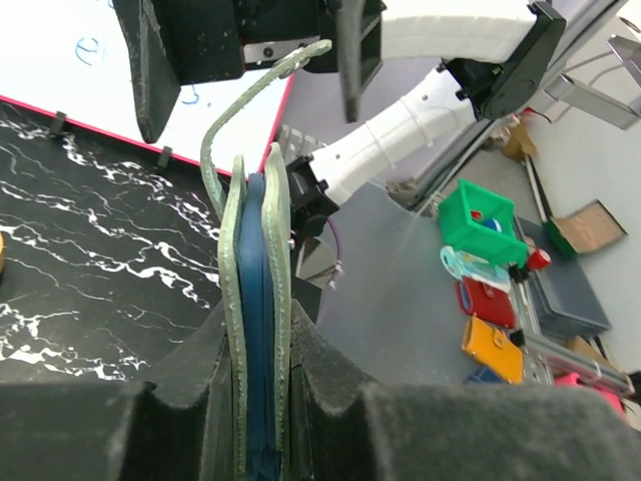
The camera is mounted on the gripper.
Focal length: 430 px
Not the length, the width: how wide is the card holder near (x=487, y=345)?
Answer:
11.3 cm
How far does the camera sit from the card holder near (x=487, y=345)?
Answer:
71.9 cm
